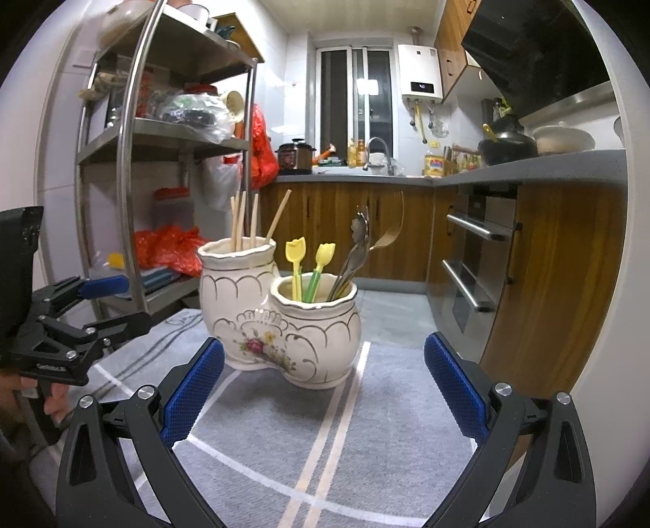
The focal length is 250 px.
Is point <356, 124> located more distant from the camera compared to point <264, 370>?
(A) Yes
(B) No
A
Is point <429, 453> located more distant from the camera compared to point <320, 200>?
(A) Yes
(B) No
B
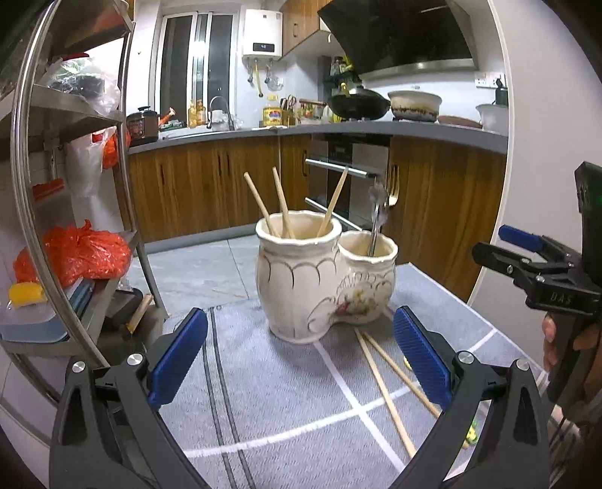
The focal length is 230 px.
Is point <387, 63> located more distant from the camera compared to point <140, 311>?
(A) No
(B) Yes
B
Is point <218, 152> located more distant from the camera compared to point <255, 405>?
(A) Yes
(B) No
A
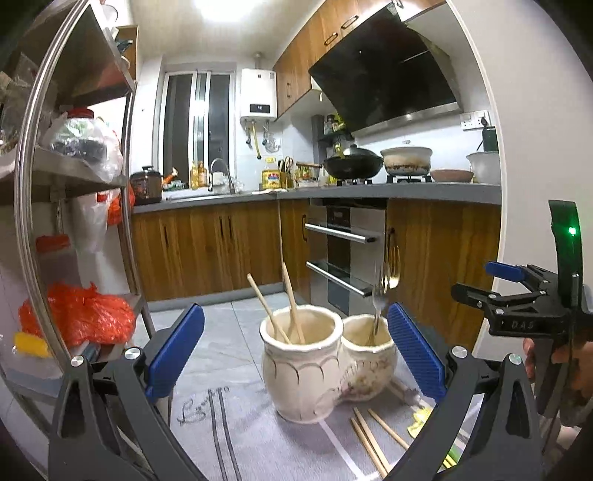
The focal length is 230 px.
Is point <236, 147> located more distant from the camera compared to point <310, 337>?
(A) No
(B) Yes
B
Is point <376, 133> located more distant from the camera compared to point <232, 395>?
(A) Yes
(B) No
A
